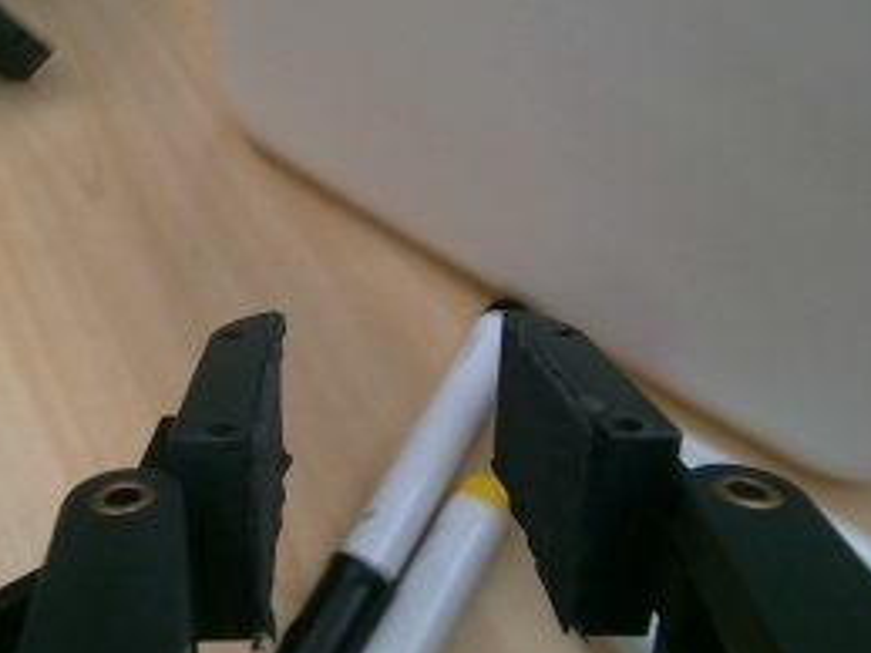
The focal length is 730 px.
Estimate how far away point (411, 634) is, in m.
0.17
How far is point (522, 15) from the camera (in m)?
0.14
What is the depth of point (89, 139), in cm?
25.3
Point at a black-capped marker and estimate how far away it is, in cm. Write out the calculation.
Position in the image: (411, 472)
Opposite edges: (367, 509), (420, 539)
Size in pixels = sqrt((420 - 367)^2 + (539 - 509)^2) = 61 px
Real size: about 1.4 cm
Depth = focal length * real size / size in pixels = 730 * 1.4 / 61 = 16.8 cm
